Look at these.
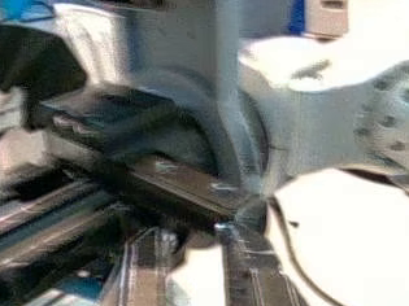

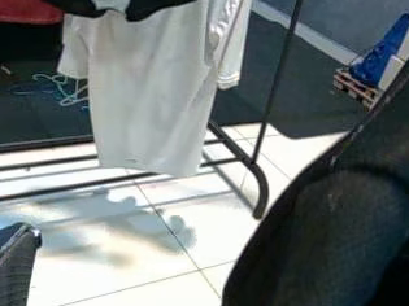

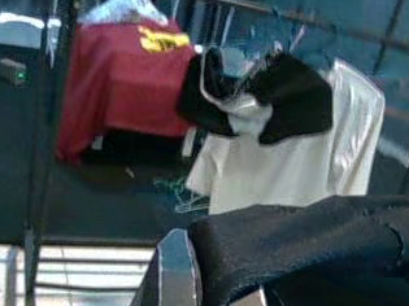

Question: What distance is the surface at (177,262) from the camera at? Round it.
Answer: 8 centimeters.

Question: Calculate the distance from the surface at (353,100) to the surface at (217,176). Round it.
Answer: 39 centimeters.

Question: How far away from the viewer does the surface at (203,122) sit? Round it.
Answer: 130 centimeters.

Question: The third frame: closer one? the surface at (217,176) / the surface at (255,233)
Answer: The surface at (255,233).

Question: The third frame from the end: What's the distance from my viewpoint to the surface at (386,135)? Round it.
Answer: 24 centimeters.

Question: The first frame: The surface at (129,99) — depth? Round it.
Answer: 17 centimeters.

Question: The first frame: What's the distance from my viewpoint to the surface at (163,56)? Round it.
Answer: 18 centimeters.

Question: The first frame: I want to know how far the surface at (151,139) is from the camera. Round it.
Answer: 16 centimeters.

